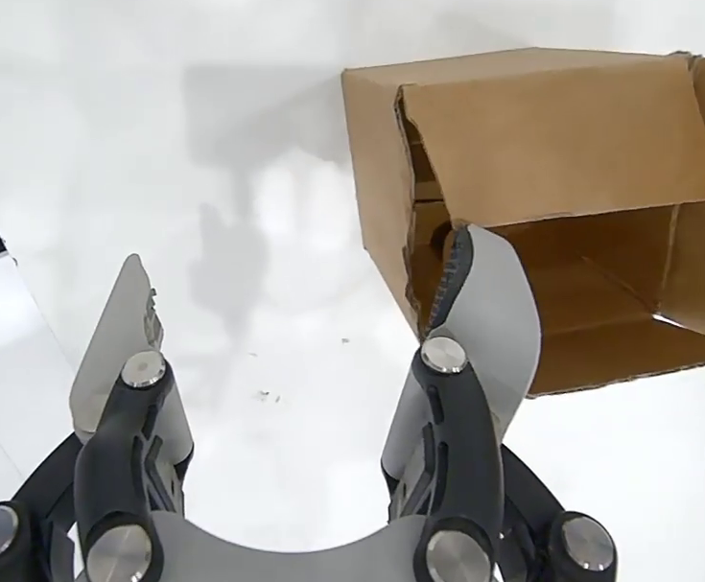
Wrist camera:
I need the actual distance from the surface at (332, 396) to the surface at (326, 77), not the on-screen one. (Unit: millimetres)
166
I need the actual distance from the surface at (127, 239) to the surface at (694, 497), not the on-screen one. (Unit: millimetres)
430
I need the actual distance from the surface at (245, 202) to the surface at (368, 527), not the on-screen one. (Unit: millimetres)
240
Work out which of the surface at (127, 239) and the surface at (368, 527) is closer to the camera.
surface at (127, 239)
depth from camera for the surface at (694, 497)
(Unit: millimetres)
361
